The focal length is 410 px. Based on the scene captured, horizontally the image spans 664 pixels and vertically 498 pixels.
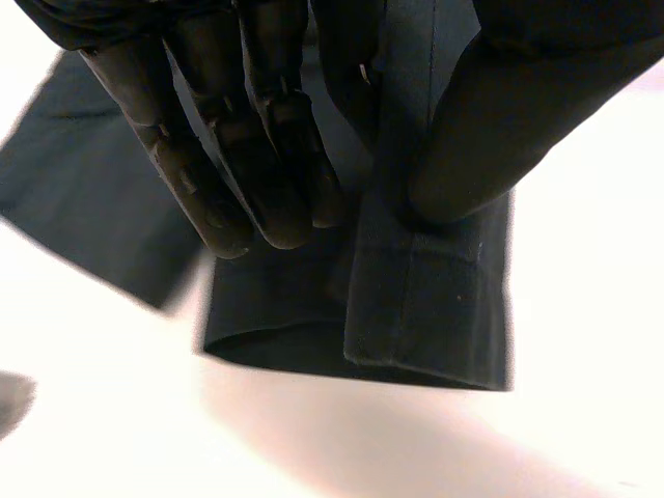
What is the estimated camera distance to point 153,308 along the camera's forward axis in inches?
11.28

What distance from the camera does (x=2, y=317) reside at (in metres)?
0.301

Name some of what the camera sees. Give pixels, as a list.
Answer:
- garment (426, 301)

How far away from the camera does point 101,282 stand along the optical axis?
0.981ft
